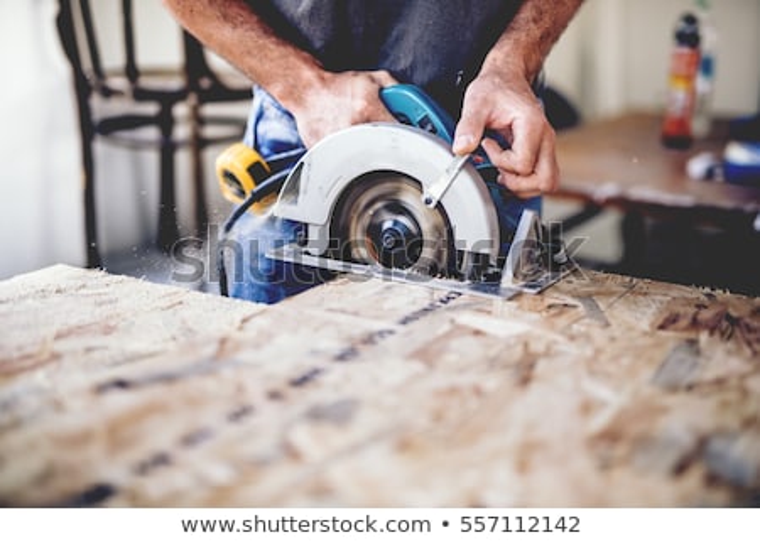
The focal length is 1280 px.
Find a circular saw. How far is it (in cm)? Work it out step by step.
Location: (407, 210)
Endpoints: (296, 166), (559, 267)
Span in the image = sqrt((559 - 296)^2 + (267 - 166)^2) = 282 px
Actual span: about 26.6 cm
Depth = focal length * actual span / span in the image = 1280 * 26.6 / 282 = 120.7 cm
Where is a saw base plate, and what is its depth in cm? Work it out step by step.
Location: (412, 277)
Endpoints: (267, 254), (561, 277)
Span in the image = sqrt((561 - 267)^2 + (277 - 254)^2) = 295 px
Actual span: about 28.7 cm
Depth = focal length * actual span / span in the image = 1280 * 28.7 / 295 = 124.5 cm
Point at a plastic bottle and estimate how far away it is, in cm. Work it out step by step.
Location: (683, 85)
Endpoints: (676, 147), (689, 14)
Span in the image = sqrt((689 - 676)^2 + (147 - 14)^2) = 134 px
Actual span: about 22.9 cm
Depth = focal length * actual span / span in the image = 1280 * 22.9 / 134 = 218.7 cm
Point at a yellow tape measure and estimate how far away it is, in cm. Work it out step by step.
Location: (242, 176)
Endpoints: (228, 147), (262, 213)
Span in the image = sqrt((262 - 228)^2 + (213 - 147)^2) = 74 px
Actual span: about 7.5 cm
Depth = focal length * actual span / span in the image = 1280 * 7.5 / 74 = 129.7 cm
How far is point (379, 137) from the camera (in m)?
1.18
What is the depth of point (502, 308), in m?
1.14
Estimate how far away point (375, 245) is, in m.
1.24
